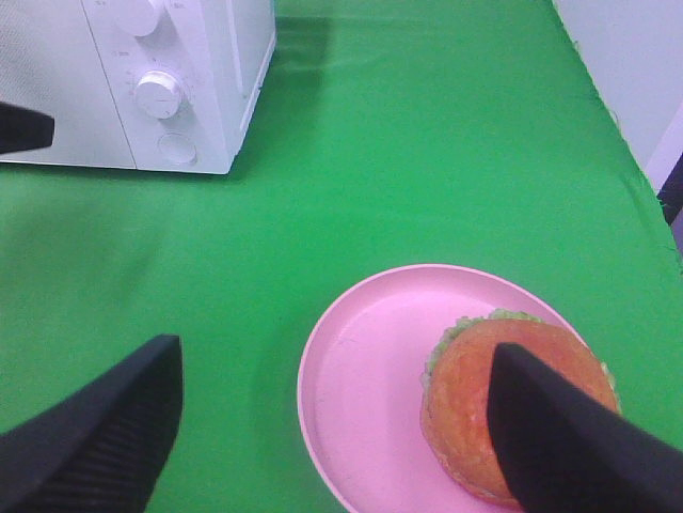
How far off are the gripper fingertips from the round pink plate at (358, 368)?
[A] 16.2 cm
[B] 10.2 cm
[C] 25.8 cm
[C]
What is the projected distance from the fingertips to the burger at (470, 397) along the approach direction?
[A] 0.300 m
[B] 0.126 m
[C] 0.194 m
[B]
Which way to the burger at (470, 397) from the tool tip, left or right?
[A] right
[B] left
[A]
